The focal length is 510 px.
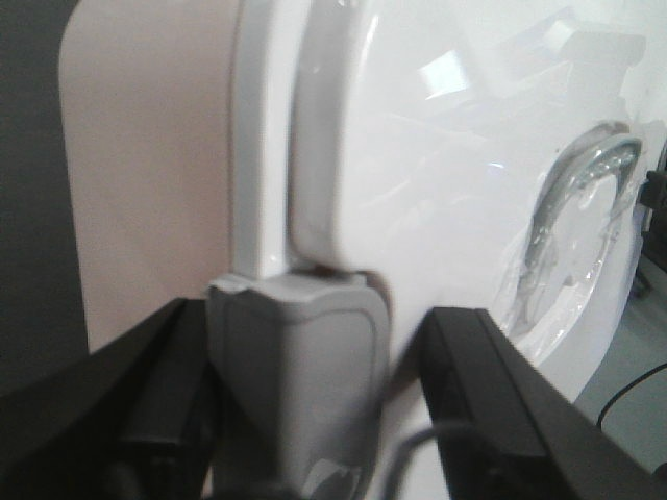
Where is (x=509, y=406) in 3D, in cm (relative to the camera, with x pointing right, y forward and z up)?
(2.8, 7.8, -2.7)

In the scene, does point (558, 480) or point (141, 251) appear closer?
point (558, 480)

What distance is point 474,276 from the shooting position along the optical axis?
0.447 ft

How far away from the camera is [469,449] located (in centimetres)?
7.7

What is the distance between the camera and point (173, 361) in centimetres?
8.7

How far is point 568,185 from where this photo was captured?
16.8 cm

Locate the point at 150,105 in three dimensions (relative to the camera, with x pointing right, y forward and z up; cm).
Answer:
(-3.0, 9.3, 2.1)

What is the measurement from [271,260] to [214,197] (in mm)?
15

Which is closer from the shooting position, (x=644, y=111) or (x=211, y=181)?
(x=211, y=181)

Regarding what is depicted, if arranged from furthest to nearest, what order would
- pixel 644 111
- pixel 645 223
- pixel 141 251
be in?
1. pixel 645 223
2. pixel 644 111
3. pixel 141 251

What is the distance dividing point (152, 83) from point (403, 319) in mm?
67

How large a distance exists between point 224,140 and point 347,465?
0.070 metres

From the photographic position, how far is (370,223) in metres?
0.094

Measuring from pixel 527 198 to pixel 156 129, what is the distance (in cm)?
10.8

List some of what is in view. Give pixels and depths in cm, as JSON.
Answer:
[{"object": "grey latch", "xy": [297, 375], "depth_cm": 8.5}]

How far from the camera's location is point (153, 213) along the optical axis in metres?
0.103

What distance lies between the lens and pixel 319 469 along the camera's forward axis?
98 millimetres

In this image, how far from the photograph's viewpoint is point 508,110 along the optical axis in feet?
0.405
